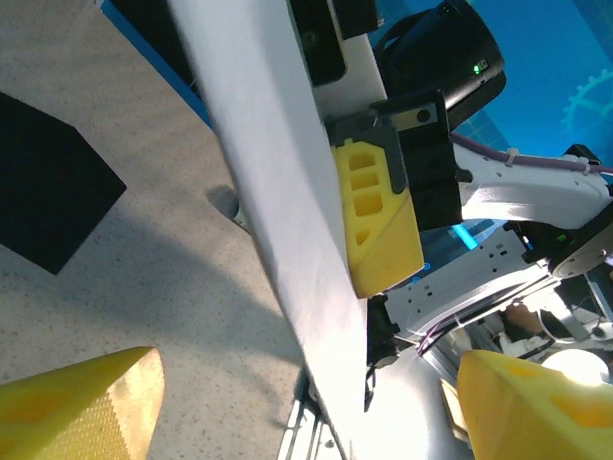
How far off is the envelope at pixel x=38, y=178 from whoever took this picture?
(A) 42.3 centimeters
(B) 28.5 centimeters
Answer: A
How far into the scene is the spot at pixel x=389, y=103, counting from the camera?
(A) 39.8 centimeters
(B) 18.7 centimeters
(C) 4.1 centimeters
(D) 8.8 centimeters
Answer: B
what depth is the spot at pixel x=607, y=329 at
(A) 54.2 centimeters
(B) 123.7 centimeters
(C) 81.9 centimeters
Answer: C
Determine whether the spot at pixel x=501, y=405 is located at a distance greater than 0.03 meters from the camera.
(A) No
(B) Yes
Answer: B
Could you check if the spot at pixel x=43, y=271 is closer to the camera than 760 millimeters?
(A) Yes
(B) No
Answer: A
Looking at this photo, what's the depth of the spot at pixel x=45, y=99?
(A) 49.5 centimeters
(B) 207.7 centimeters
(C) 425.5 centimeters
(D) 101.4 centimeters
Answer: A
